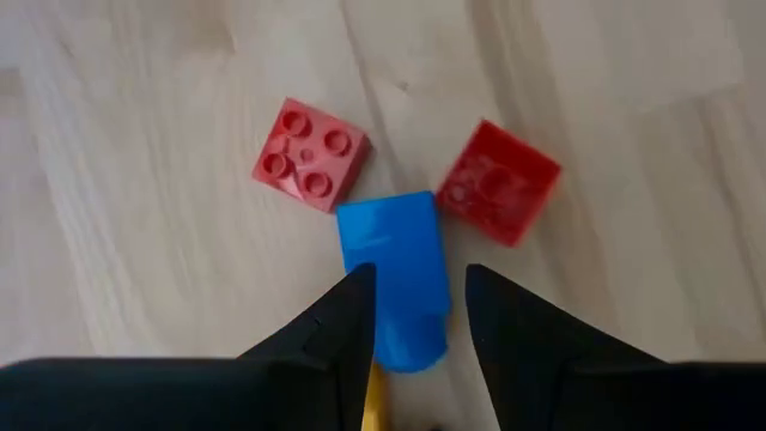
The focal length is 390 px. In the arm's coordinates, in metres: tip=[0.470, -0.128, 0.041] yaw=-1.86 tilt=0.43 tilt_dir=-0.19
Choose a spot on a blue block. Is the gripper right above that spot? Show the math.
Blue block: pixel (393, 278)
Where the gripper would land: (420, 282)
Offset right in the picture ≈ -0.009 m
Offset up in the picture ≈ 0.002 m
Picture right, in the arm's axes = (cos(yaw), sin(yaw)) = (cos(-1.86), sin(-1.86)) = (-0.285, -0.958)
Picture up, in the arm's axes = (-sin(yaw), cos(yaw)) = (0.958, -0.285)
Move = offset right * picture right + offset up * picture up = -0.009 * (-0.285, -0.958) + 0.002 * (0.958, -0.285) = (0.004, 0.008) m
New position = tip + move = (0.470, -0.128) + (0.004, 0.008) = (0.474, -0.120) m
Distance to move = sqrt(0.004^2 + 0.008^2) = 0.009 m
Lined up (within 0.02 m)? 0.009 < 0.02, so yes
